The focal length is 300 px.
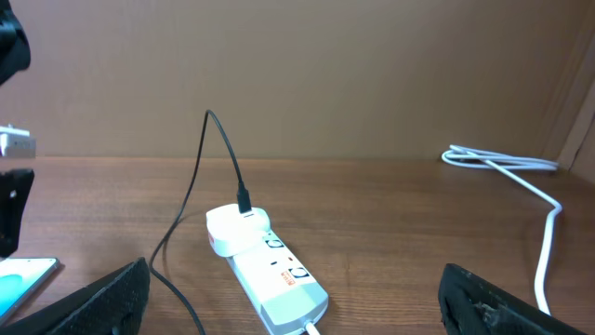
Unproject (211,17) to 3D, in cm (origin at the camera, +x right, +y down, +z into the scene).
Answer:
(-14.9, -26.8, 53.9)

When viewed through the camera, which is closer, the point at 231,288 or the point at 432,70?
the point at 231,288

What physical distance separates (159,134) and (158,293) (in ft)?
1.319

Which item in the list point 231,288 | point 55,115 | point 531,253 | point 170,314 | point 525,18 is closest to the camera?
point 170,314

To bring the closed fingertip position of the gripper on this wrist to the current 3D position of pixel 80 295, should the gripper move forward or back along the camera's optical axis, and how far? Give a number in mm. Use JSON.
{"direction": "back", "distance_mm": 26}

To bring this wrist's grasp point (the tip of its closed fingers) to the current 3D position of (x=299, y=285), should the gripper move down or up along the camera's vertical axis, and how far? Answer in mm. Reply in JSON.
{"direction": "down", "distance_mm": 84}

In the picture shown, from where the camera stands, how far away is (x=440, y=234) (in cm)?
41.9

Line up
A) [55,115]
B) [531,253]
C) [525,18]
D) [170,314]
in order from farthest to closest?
[55,115] > [525,18] > [531,253] > [170,314]

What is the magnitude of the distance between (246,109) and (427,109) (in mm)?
367

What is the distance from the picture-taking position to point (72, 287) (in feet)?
1.076

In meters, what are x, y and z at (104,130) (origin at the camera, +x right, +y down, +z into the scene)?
(-0.402, -0.076, 0.634)

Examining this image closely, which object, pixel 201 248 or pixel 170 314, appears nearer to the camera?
pixel 170 314

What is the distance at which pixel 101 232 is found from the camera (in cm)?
41.5

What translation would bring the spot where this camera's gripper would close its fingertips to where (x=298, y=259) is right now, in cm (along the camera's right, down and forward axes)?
(0.6, 7.9, 27.6)

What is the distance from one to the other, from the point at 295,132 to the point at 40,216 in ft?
1.477

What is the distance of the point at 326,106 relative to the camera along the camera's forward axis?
61.0 centimetres

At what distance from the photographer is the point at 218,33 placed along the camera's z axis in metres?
0.550

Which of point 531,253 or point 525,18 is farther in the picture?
point 525,18

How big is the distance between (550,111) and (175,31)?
29.81 inches

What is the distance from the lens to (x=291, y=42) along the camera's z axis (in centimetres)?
55.7

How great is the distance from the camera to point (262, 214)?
1.166 ft

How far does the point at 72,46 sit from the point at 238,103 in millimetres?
323

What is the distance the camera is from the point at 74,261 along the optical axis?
364mm

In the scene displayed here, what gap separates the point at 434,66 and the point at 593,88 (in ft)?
1.035

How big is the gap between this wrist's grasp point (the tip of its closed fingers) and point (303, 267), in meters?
0.249

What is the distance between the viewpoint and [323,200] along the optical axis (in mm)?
496

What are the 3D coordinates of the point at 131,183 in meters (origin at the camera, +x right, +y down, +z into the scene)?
(-0.296, 0.031, 0.545)
